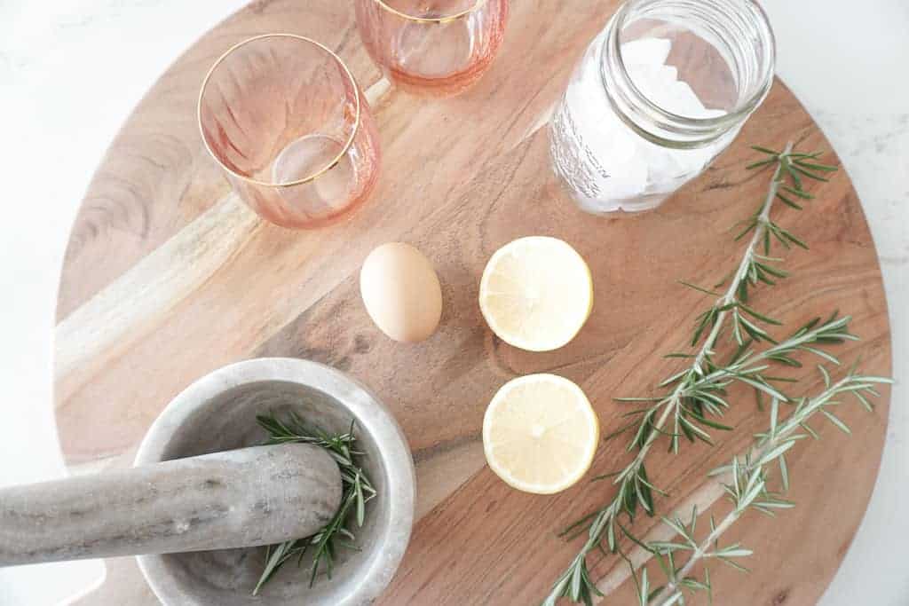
From the lens, the rosemary stem at x=698, y=360 is about 63.1 cm away.
In camera coordinates, the lemon half at x=540, y=433 has a depth of 62.6 cm.
Measured from the camera, the pink tinted glassware at x=289, y=129 is 66.2 cm away.
Seen from the camera, the brown egg at x=401, y=292 lies at a depth of 61.6 cm.
The 3D distance between the lemon half at x=540, y=433 and the pink tinted glassware at x=289, y=129 comes to 22.4 cm.
The depth of the rosemary sprig at x=349, y=498 is 59.8 cm.
The point at x=695, y=424 is more remote from the camera than the point at x=134, y=515 by 14.1 cm.
The point at x=288, y=476 and the point at x=123, y=228 differ in depth, and the closer of them is the point at x=288, y=476.
